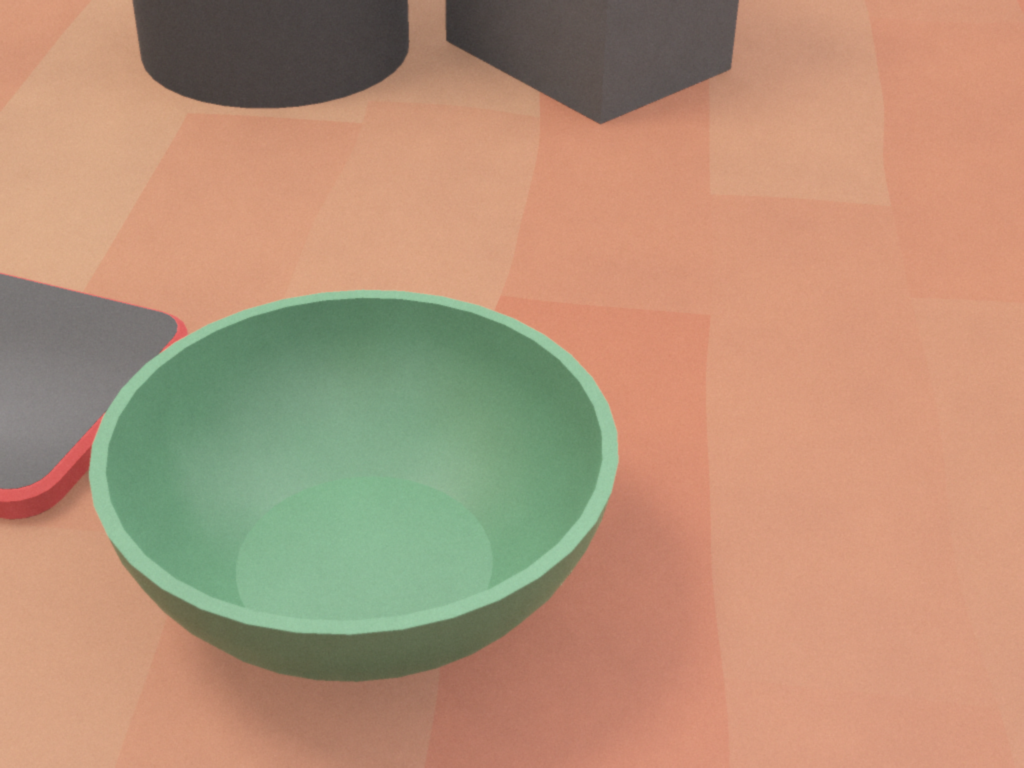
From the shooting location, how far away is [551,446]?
1.003ft

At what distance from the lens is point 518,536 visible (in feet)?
0.993

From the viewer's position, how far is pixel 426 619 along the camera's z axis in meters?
0.246

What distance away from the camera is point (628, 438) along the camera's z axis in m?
0.340

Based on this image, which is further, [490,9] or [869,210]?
[490,9]

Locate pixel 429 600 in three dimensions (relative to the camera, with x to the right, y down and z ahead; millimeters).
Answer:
(-16, 43, 294)

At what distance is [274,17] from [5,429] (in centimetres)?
17.1

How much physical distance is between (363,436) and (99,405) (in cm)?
6.1

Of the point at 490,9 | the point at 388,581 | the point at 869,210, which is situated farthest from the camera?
the point at 490,9

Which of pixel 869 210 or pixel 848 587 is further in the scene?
pixel 869 210

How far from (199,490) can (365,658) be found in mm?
72

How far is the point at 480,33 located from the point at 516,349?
20.2cm

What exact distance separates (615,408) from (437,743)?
10.4 centimetres

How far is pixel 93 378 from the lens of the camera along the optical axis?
34.1 cm

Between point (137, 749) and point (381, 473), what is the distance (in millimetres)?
81

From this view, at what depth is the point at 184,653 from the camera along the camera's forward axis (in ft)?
0.944

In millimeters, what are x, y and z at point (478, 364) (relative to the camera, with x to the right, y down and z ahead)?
(-7, -4, 318)

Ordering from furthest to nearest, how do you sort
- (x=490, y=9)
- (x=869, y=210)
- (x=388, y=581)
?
1. (x=490, y=9)
2. (x=869, y=210)
3. (x=388, y=581)

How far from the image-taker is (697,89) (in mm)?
476

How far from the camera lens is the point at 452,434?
0.322 meters

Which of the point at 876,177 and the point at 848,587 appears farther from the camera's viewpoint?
the point at 876,177

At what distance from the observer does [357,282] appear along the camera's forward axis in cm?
38.8

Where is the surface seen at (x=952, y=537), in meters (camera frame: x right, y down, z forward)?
(0.093, 0.032, 0.316)
